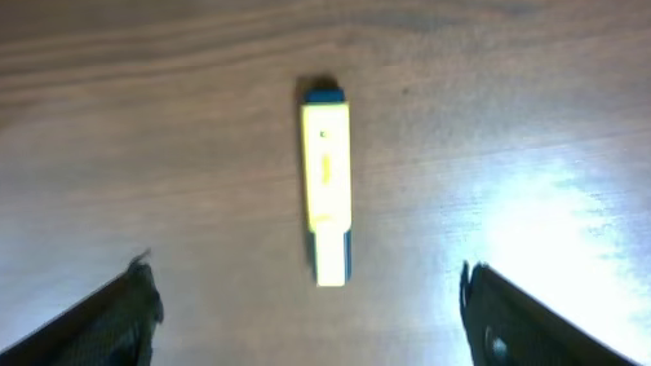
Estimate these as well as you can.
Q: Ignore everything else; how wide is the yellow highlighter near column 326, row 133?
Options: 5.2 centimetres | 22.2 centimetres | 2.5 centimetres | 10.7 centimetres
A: 2.5 centimetres
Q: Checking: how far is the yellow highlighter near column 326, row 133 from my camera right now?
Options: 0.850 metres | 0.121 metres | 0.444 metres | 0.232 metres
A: 0.232 metres
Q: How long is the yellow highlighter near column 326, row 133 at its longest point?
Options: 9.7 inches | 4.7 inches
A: 4.7 inches
